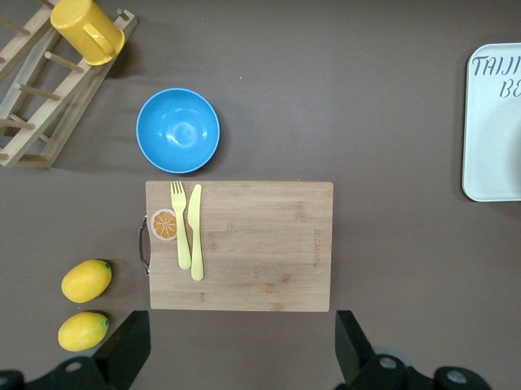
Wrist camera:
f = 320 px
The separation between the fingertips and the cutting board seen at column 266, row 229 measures 39 cm.
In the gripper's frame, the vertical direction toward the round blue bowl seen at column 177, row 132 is up.
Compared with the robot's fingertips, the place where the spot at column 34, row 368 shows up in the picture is lower.
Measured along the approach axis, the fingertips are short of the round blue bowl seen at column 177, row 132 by 39 cm.
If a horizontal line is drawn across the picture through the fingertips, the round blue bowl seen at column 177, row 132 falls above it.
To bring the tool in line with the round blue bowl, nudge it left.
